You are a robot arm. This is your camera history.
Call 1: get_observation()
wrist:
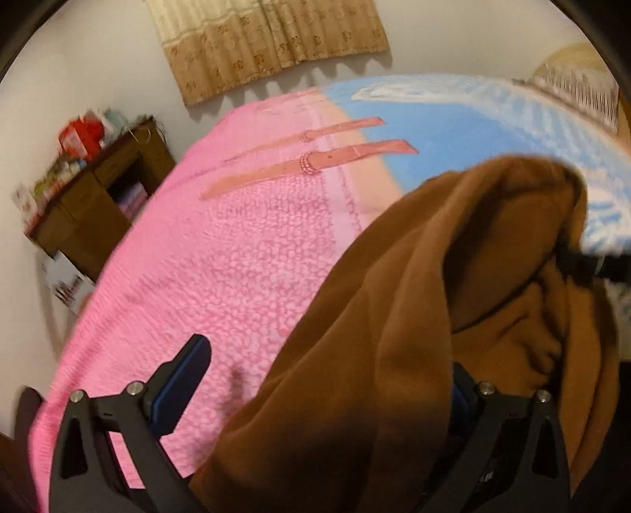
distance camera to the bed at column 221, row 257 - 18.1 centimetres.
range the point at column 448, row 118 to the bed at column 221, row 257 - 38.1 centimetres.
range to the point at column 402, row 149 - 23.5 centimetres.
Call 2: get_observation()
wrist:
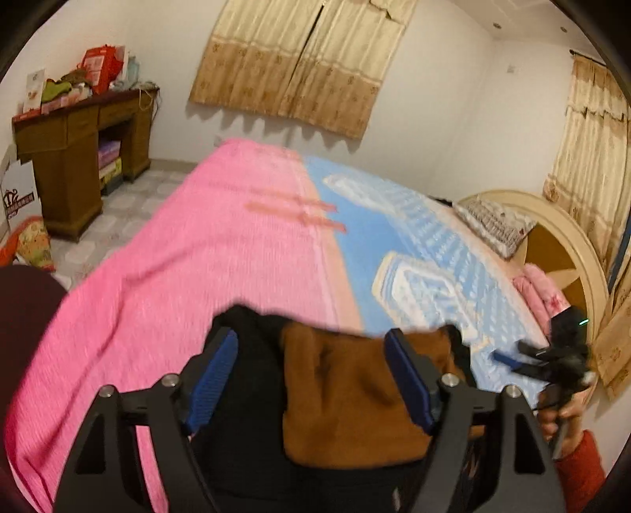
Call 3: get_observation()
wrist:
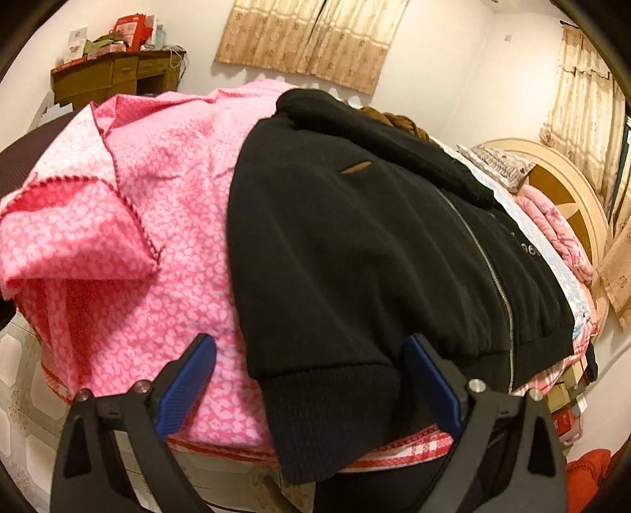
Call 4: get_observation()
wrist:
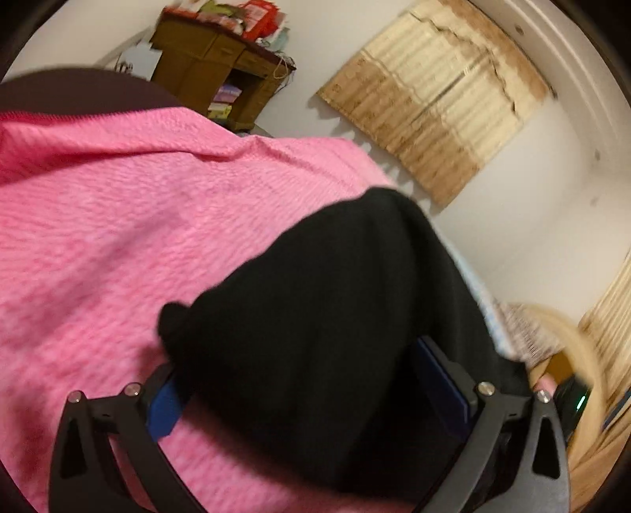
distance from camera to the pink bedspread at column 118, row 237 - 9.4 centimetres.
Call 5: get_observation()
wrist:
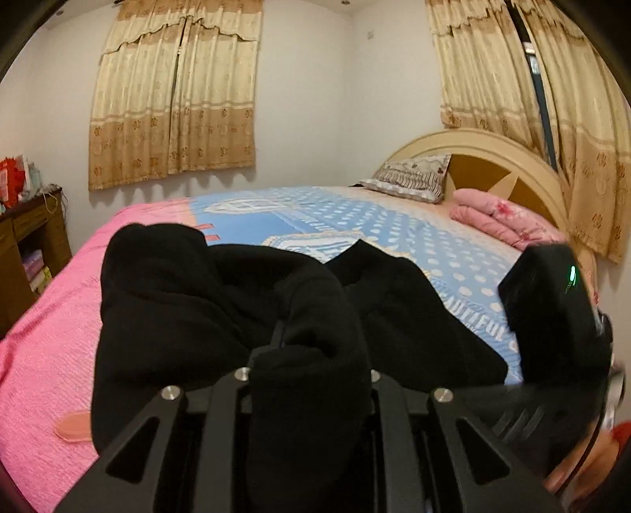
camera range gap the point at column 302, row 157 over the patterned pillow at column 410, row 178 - 66.5 centimetres.
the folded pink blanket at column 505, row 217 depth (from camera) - 69.1 centimetres.
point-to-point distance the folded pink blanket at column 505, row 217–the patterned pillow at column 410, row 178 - 78.3 centimetres.
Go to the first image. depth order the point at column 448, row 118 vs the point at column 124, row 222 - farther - The point at column 124, row 222.
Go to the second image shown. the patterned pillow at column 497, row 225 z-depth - 121.2 centimetres.
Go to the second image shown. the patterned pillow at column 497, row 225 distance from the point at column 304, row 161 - 128.5 centimetres.
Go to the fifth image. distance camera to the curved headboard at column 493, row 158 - 98.7 centimetres.
